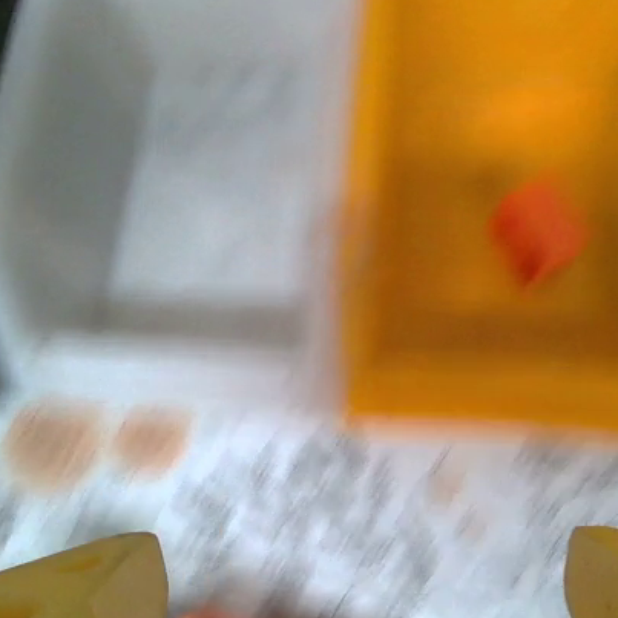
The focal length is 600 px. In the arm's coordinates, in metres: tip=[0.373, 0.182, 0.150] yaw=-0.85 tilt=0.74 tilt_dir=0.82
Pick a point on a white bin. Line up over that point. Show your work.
White bin: pixel (137, 256)
Spot straight below the gripper: (396, 531)
Offset right in the image ~ -0.110 m
Offset up in the image ~ 0.117 m
Image right, in the arm's axes = (cos(yaw), sin(yaw)) = (cos(-0.85), sin(-0.85)) = (0.660, -0.751)
Image up, in the arm's axes = (-sin(yaw), cos(yaw)) = (0.751, 0.660)
Move = offset right * image right + offset up * image up = -0.110 * (0.660, -0.751) + 0.117 * (0.751, 0.660) = (0.015, 0.160) m
Target = tip + move = (0.373, 0.182) + (0.015, 0.160) = (0.388, 0.342) m
Length of the move = sqrt(0.015**2 + 0.160**2) = 0.161 m
Lined up before moving (within 0.02 m)? 0.161 >= 0.02, so no
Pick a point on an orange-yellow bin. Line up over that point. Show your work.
Orange-yellow bin: pixel (577, 75)
Spot straight below the gripper: (396, 531)
Offset right in the image ~ 0.087 m
Offset up in the image ~ 0.192 m
Image right, in the arm's axes = (cos(yaw), sin(yaw)) = (cos(-0.85), sin(-0.85)) = (0.660, -0.751)
Image up, in the arm's axes = (-sin(yaw), cos(yaw)) = (0.751, 0.660)
Move = offset right * image right + offset up * image up = 0.087 * (0.660, -0.751) + 0.192 * (0.751, 0.660) = (0.202, 0.061) m
Target = tip + move = (0.373, 0.182) + (0.202, 0.061) = (0.575, 0.243) m
Length of the move = sqrt(0.202**2 + 0.061**2) = 0.211 m
Lined up before moving (within 0.02 m)? 0.211 >= 0.02, so no
